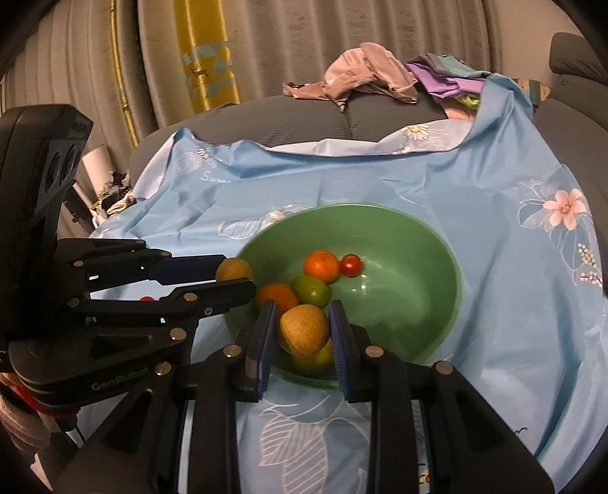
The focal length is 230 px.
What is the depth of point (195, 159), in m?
0.58
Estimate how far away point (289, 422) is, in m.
0.15
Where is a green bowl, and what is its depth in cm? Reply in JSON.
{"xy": [404, 297], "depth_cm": 23.5}
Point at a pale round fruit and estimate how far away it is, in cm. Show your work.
Pixel: (304, 326)
Edges: (283, 341), (327, 319)
Size in pixels = sqrt((327 - 283)^2 + (341 - 319)^2) = 49 px
Physical size: about 2.3 cm
Distance = focal length * physical size / size in pixels = 230 * 2.3 / 49 = 10.8 cm
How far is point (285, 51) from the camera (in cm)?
72.5
